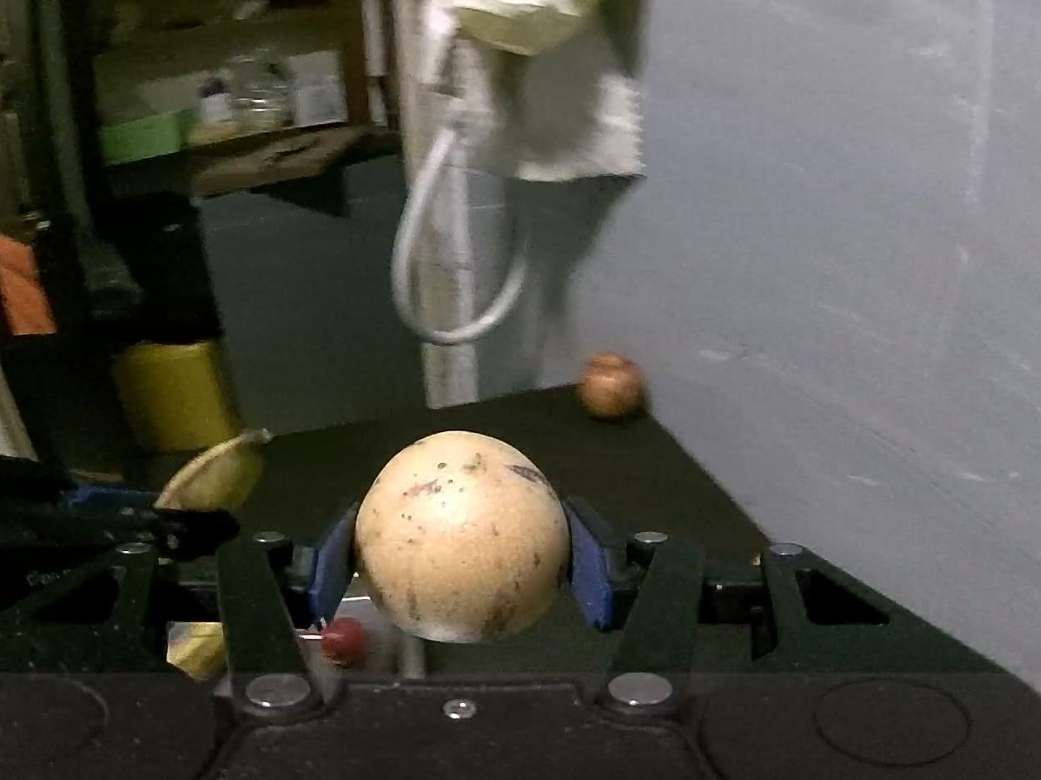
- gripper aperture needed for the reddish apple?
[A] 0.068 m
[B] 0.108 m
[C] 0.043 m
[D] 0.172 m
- [A]
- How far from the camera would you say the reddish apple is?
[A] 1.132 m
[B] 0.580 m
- [B]
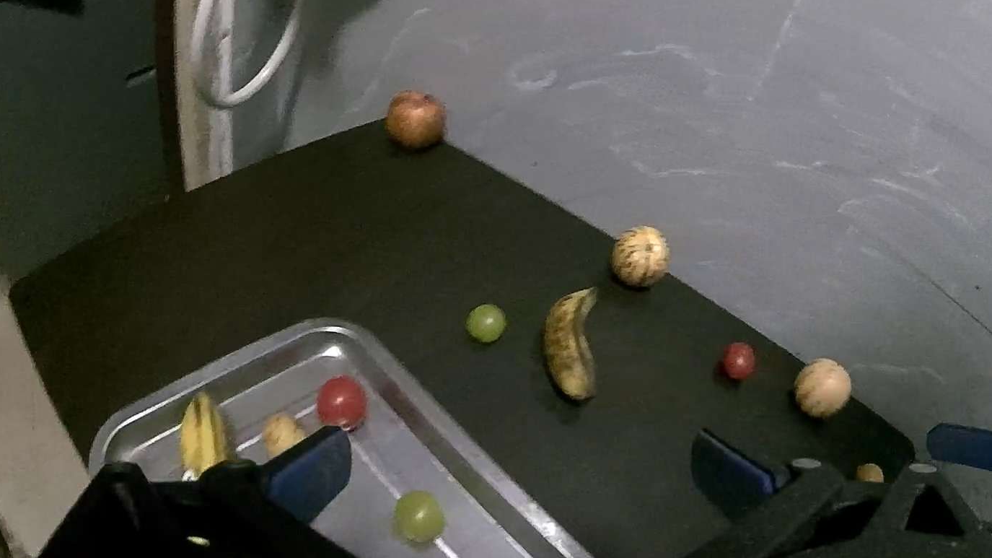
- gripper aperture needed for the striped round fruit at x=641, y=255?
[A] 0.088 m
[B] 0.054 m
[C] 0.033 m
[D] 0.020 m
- [B]
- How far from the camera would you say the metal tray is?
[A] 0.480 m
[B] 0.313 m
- [B]
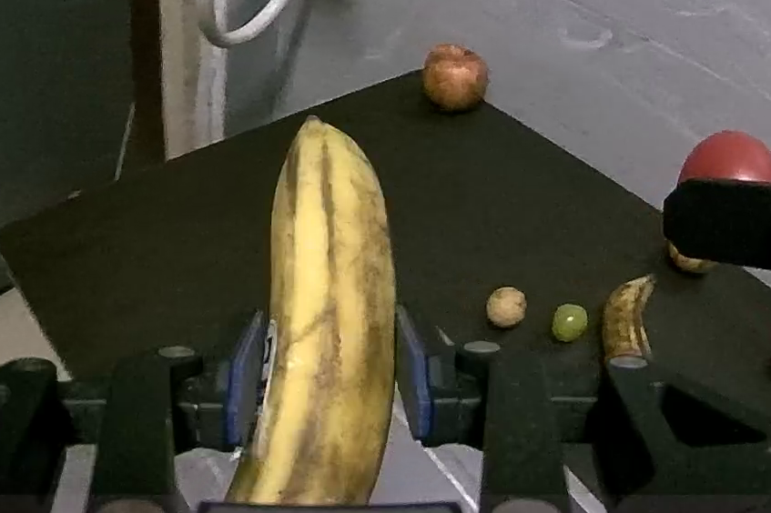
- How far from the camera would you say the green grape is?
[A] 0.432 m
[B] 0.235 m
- [A]
